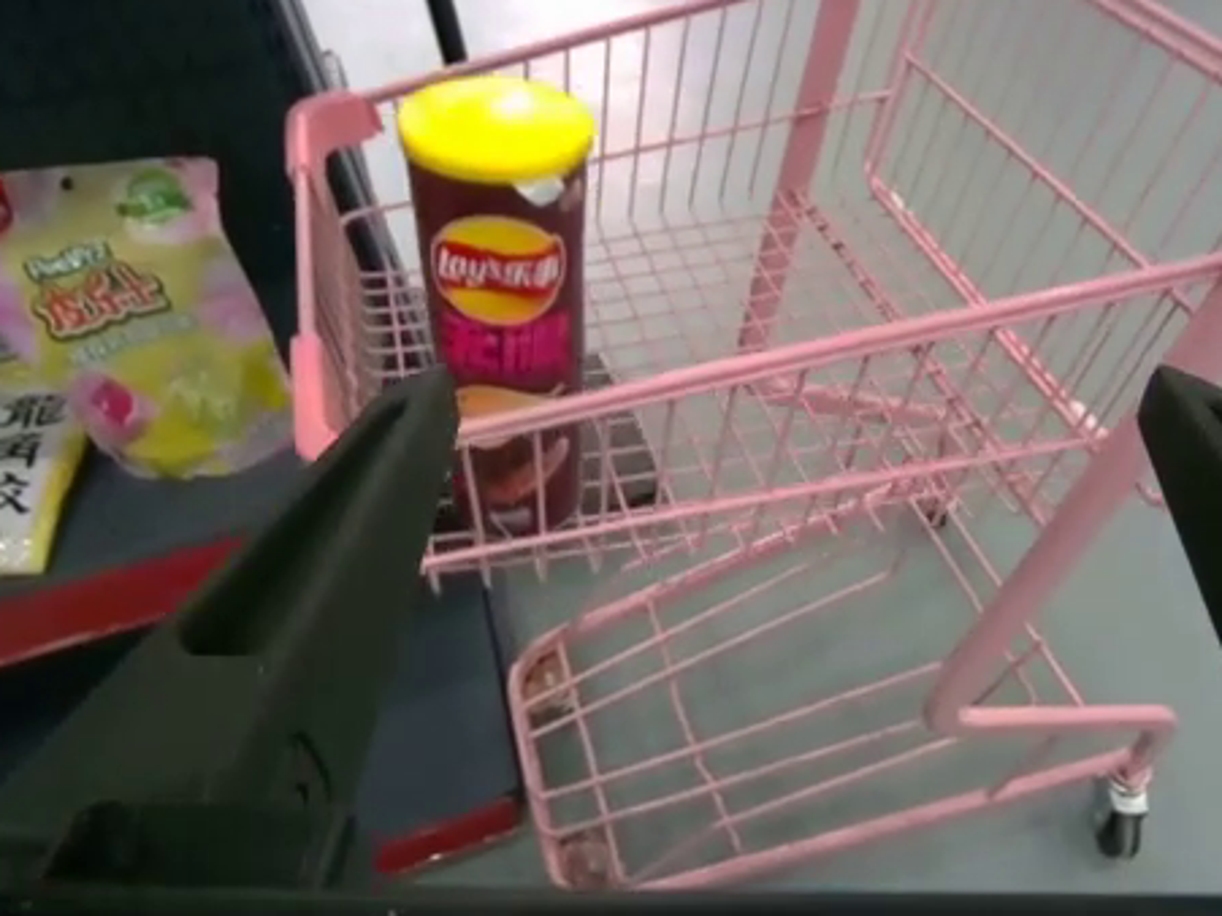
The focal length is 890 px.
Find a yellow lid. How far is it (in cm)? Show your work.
Position in the image: (491, 128)
Edges: (399, 130), (594, 130)
Span in the image = 594 - 399 = 195 px
Physical span ≈ 6.6 cm
Distance from the camera = focal length * physical span / span in the image = 890 * 6.6 / 195 = 30.1 cm
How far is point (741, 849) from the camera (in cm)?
88.9
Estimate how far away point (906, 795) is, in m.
0.933
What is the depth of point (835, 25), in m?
0.640
